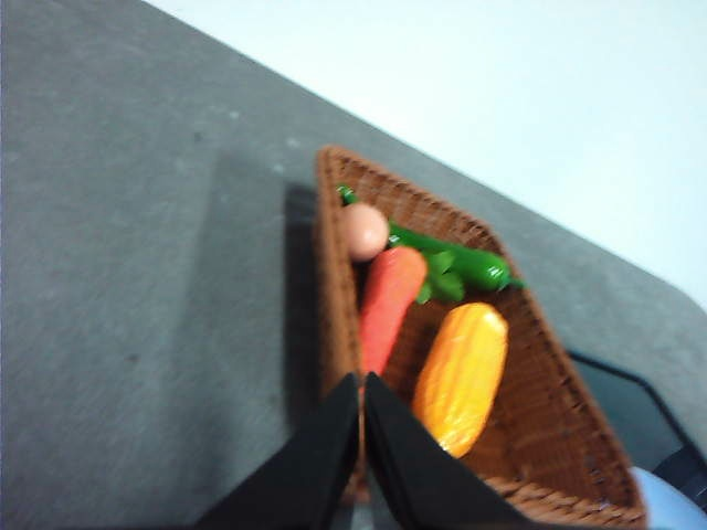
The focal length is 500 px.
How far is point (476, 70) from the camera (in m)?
0.740
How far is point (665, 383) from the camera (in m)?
0.620
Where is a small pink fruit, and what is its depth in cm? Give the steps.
Pixel: (363, 231)
Edges: (357, 202), (373, 256)
Size in the image = √((373 - 357)² + (256 - 202)²) = 56 px
Real size ≈ 4.5 cm
Depth = focal length × real size / size in the image = 500 × 4.5 / 56 = 40.2 cm
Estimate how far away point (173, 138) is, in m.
0.417
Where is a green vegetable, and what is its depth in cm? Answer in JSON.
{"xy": [465, 265], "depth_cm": 41.5}
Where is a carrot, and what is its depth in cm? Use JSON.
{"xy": [386, 303], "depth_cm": 32.0}
